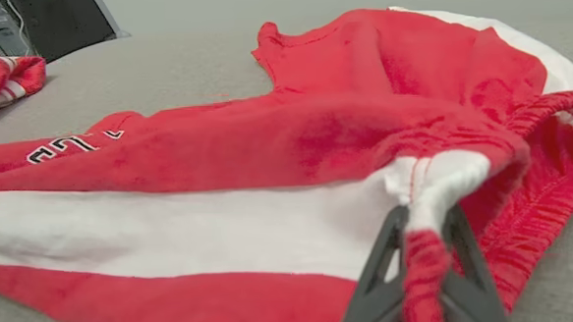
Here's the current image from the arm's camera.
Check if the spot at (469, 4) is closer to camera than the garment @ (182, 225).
No
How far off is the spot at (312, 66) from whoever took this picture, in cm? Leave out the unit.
32.2
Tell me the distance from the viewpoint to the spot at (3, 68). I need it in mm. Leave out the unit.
500
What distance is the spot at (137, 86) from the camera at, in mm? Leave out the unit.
435
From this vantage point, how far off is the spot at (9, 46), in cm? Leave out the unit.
168.8
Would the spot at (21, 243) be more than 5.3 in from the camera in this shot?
Yes
